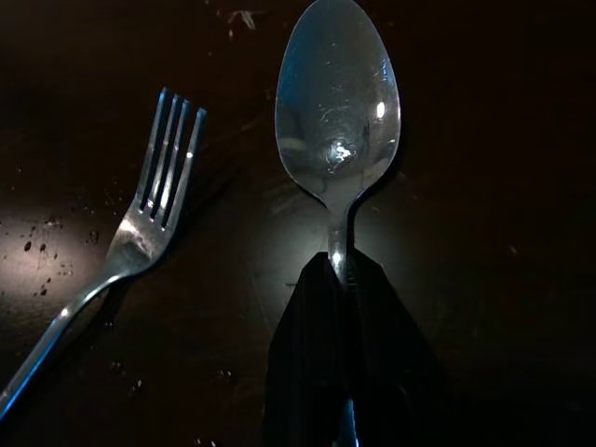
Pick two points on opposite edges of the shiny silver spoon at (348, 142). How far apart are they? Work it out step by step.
Physical size ≈ 3.7 cm
Opposite edges: (277, 142), (397, 142)
Apparent size = 397 - 277 = 120 px
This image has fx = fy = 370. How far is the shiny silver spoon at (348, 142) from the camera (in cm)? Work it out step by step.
Depth = focal length × physical size / apparent size = 370 × 3.7 / 120 = 11.4 cm
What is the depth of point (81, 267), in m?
0.14
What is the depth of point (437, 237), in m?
0.11
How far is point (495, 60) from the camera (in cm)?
11.7
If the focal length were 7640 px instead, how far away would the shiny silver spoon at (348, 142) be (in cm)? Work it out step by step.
Depth = focal length × physical size / apparent size = 7640 × 3.7 / 120 = 235.6 cm
